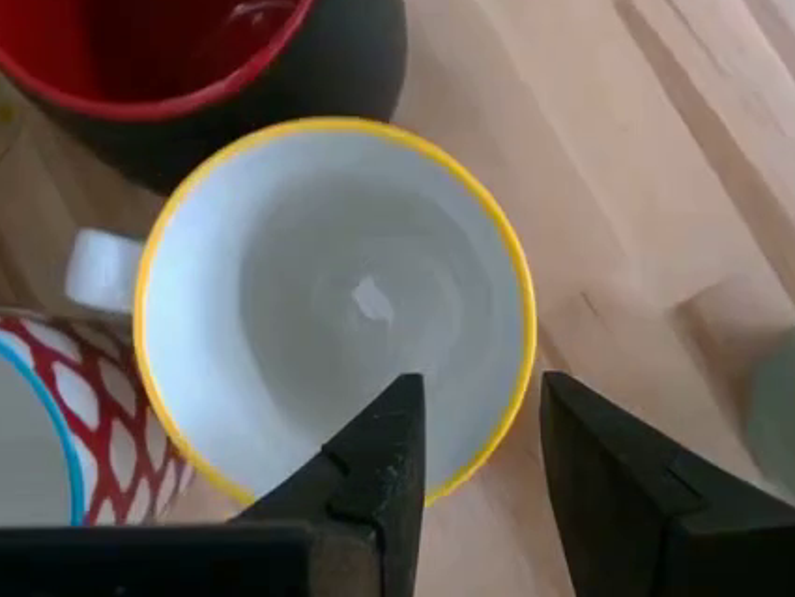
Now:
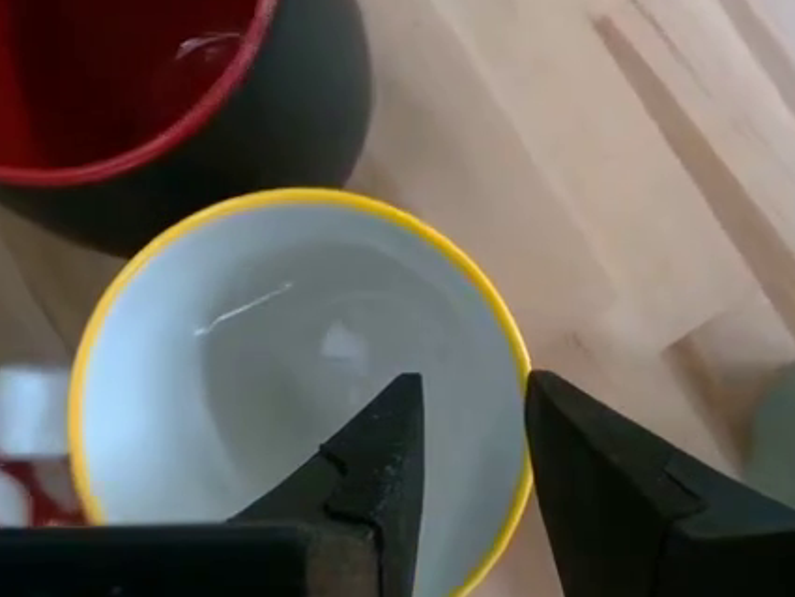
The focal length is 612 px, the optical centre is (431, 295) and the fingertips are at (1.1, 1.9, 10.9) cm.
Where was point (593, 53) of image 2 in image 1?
[612, 29]
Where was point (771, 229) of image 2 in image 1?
[775, 200]
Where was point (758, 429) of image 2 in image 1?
[756, 390]
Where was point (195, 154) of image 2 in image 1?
[248, 102]
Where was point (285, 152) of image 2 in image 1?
[329, 103]
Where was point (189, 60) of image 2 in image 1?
[239, 24]
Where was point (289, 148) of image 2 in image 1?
[332, 100]
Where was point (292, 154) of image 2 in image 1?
[335, 105]
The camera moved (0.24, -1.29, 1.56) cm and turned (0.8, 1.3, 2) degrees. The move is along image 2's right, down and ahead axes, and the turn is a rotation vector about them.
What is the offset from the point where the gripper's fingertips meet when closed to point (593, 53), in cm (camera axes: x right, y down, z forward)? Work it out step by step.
Match in image 1: (612, 29)
Lens distortion: small
Corrected for the turn = (612, 29) rotated by (-0.8, -1.3, -2) degrees = (587, 35)
Disparity in y = 35 - 53 = -18 px
Pixels from centre = 35 - 295 = -260 px
Depth = (focal length · move down - pixels from centre · move ahead) / disparity = (612 · (-1.29) - (-260) · 1.56) / (-18) = (-789.48 - (-405.6)) / (-18) = -383.88 / (-18) = 21.3 cm
Right of the camera = (x - centre x) · depth / focal length = (593 - 431) · 21.3 / 612 = 5.6 cm
Down from the camera = (y - centre y) · depth / focal length = (53 - 295) · 21.3 / 612 = -8.4 cm
Offset = (right, down, depth) - fingertips = (5.6, -8.4, 21.3) - (1.1, 1.9, 10.9) = (4.5, -10.3, 10.4) cm
Between the fingers? no
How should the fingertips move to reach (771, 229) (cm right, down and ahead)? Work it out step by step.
Match in image 1: (775, 200)
Lens distortion: small
Corrected for the turn = (775, 200) rotated by (-0.8, -1.3, -2) degrees = (753, 198)
Disparity in y = 198 - 229 = -31 px
Pixels from centre = 198 - 295 = -97 px
Depth = (focal length · move down - pixels from centre · move ahead) / disparity = (612 · (-1.29) - (-97) · 1.56) / (-31) = (-789.48 - (-151.32)) / (-31) = -638.16 / (-31) = 20.6 cm
Right of the camera ≈ 11.6 cm
Down from the camera ≈ -2.2 cm
Offset = (right, down, depth) - fingertips = (11.6, -2.2, 20.6) - (1.1, 1.9, 10.9) = (10.5, -4.1, 9.7) cm
Between the fingers? no
